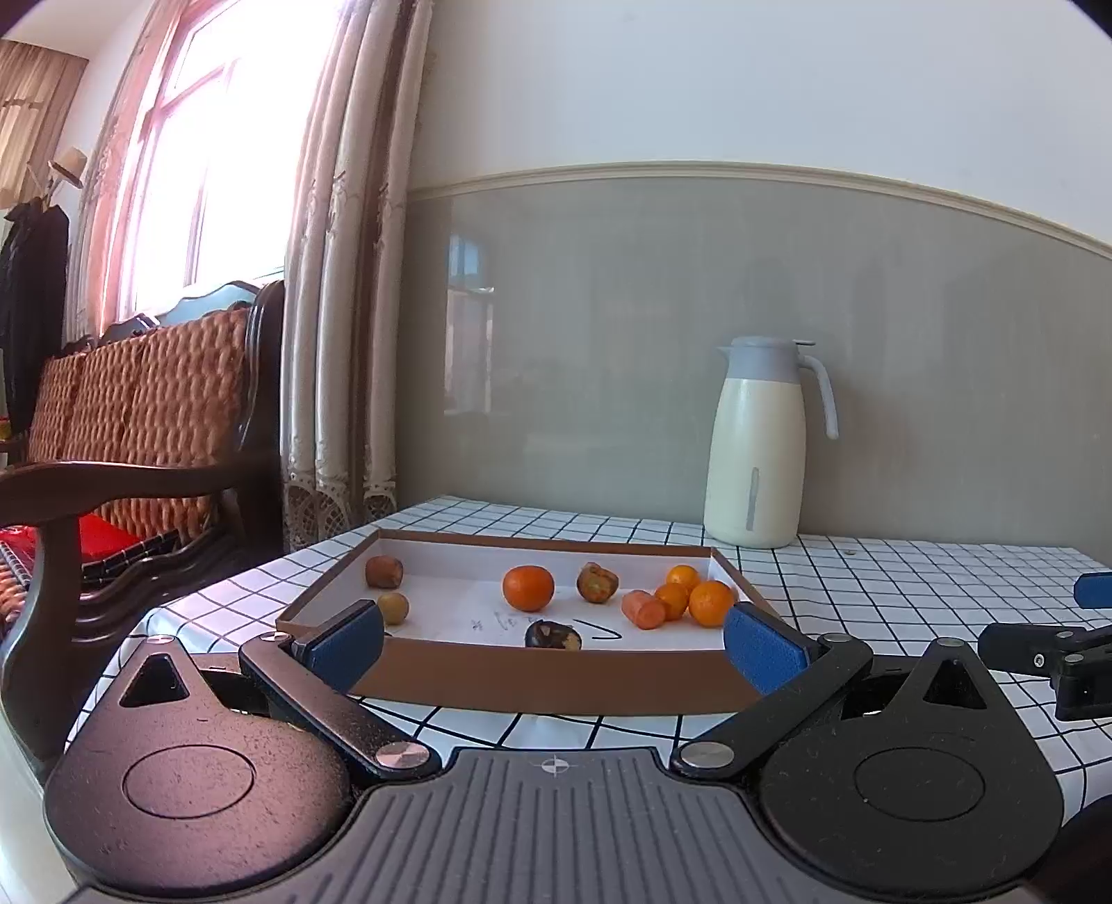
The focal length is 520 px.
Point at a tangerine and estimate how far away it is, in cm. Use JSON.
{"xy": [708, 603], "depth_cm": 39.7}
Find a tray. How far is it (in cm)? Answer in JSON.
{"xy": [461, 651], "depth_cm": 27.7}
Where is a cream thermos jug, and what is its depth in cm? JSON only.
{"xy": [758, 444], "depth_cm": 61.0}
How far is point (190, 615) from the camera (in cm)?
34.4
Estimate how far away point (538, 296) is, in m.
0.790
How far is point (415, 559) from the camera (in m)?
0.482
